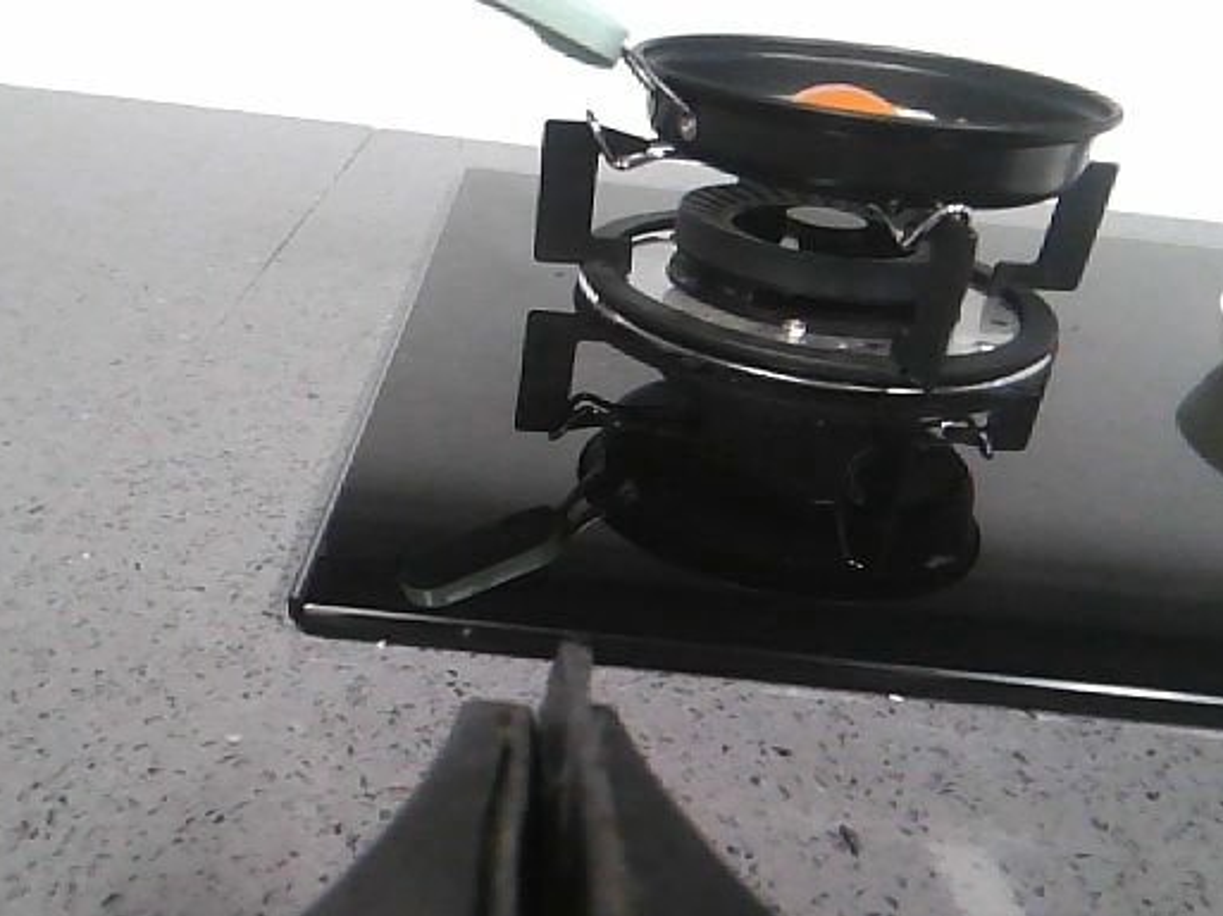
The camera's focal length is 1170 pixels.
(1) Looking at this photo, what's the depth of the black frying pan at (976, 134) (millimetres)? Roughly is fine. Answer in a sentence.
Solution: As far as I can tell, the black frying pan at (976, 134) is 335 mm from the camera.
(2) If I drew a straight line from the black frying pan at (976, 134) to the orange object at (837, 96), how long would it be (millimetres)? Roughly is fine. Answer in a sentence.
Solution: The vector from the black frying pan at (976, 134) to the orange object at (837, 96) has a length of 82 mm.
